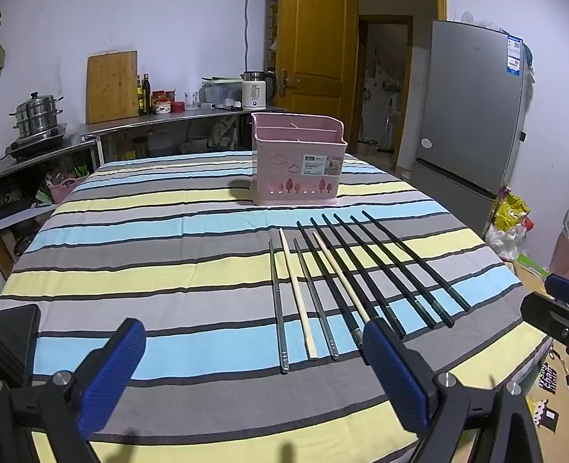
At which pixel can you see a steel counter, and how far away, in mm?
(67, 147), 899 mm

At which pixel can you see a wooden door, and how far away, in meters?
(315, 30), 1.580 meters

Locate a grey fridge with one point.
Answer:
[475, 114]

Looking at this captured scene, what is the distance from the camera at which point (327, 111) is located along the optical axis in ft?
6.647

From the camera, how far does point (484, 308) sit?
0.271 metres

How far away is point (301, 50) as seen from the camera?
1606mm

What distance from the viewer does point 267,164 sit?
41.7cm

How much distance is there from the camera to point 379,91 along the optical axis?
12.045 feet

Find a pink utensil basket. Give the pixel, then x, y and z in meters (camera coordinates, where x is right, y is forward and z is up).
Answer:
(294,159), at (0.018, 0.417, 0.111)

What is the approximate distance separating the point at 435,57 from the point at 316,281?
1.357 m

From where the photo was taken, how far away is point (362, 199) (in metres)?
0.502

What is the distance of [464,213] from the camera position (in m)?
1.149

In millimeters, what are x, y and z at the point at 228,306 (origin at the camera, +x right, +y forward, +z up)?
(-53, 255, -73)

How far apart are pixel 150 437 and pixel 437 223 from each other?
502 millimetres

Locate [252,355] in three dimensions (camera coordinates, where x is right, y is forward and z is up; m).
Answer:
(-0.025, 0.210, -0.103)

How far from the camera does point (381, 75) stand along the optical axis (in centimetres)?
355.5

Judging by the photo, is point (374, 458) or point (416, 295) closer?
point (374, 458)

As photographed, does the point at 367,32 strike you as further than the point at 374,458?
Yes

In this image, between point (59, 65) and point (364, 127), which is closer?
point (59, 65)

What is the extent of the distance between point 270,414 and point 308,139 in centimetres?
40.4

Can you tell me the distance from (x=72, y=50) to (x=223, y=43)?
1.029 m
